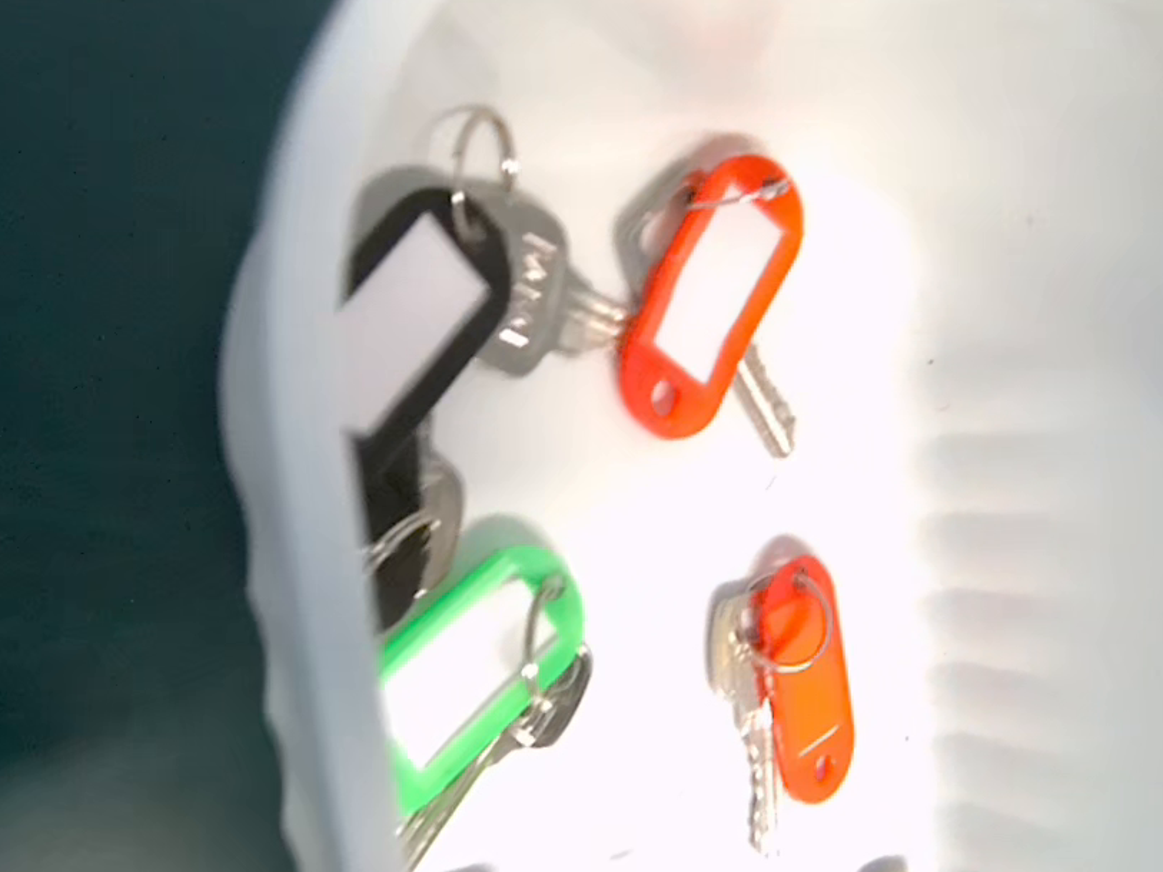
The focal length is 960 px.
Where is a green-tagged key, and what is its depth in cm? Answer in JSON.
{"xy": [462, 685], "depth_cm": 14.8}
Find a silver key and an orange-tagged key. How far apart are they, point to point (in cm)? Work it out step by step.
Silver key: at (548, 720), depth ≈ 15.9 cm
Orange-tagged key: at (728, 255), depth ≈ 16.2 cm
Difference in the image plane ≈ 7.9 cm
Depth difference = 16.2 - 15.9 = 0.3 cm
Straight-line distance = √(difference in the image plane² + depth difference²) = √(7.9² + 0.3²) = 7.9 cm
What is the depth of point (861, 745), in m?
0.200
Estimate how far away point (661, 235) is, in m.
0.158
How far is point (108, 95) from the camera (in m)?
0.121
